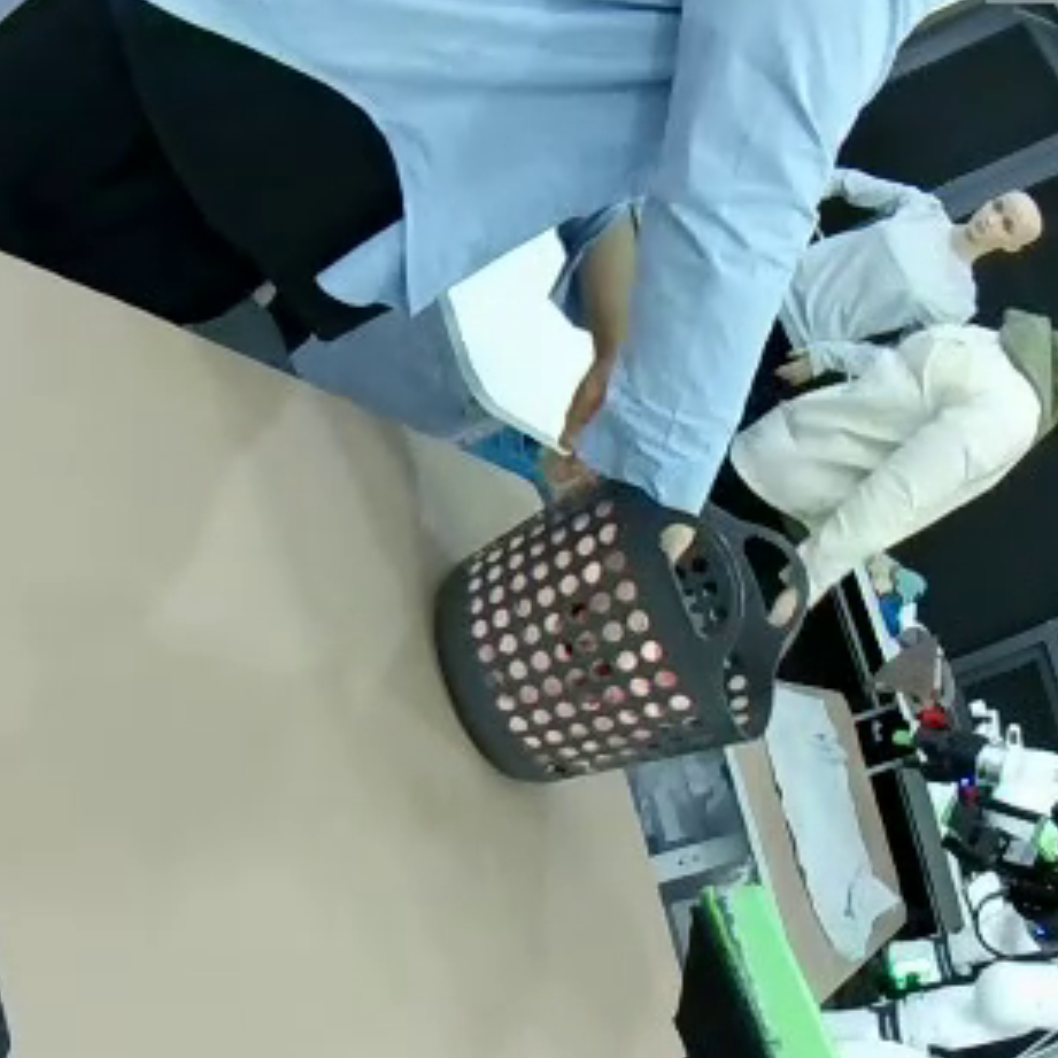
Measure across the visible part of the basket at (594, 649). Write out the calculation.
True size: about 20.5 cm
Edges: (595, 486), (651, 760)
Size in pixels = sqrt((651 - 595)^2 + (760 - 486)^2) = 280 px
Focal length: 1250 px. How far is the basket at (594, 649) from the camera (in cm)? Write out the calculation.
Depth = focal length * true size / size in pixels = 1250 * 20.5 / 280 = 91.5 cm
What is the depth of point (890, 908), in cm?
253.9
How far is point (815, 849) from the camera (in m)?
2.169
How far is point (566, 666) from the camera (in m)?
0.880
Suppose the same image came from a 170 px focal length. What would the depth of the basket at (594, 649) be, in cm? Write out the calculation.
Depth = focal length * true size / size in pixels = 170 * 20.5 / 280 = 12.4 cm
